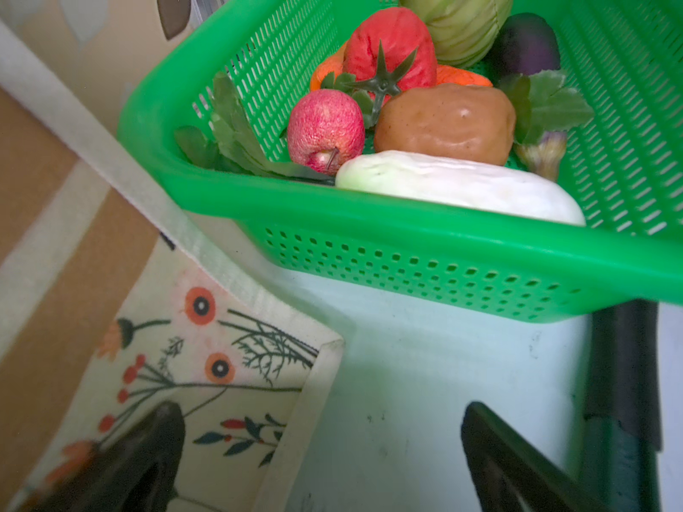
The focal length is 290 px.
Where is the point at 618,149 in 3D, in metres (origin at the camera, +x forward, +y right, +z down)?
(0.176, 0.160, -0.058)

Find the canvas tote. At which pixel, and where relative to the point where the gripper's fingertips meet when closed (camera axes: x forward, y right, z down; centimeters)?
[198, 354], offset (1.6, -5.0, -1.4)

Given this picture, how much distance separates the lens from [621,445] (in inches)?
4.70

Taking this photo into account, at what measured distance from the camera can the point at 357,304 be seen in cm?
16.9

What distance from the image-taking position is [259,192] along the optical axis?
9.3cm

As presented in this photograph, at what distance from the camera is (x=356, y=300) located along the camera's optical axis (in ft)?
0.56

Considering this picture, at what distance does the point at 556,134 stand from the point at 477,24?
0.10m

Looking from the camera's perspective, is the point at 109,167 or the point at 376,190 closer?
the point at 109,167

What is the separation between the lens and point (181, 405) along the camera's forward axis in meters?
0.10

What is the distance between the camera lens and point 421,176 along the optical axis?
0.496 feet

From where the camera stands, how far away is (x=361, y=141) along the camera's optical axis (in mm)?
196

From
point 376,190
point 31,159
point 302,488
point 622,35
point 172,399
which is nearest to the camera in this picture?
point 31,159

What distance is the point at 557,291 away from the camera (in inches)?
4.67

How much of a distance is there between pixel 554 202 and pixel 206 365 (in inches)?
6.71

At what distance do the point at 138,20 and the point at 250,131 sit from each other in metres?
0.25

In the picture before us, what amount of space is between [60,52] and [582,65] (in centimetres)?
41.7

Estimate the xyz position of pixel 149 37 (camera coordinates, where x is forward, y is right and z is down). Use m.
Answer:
(0.297, -0.210, -0.223)

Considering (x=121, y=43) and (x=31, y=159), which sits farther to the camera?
(x=121, y=43)
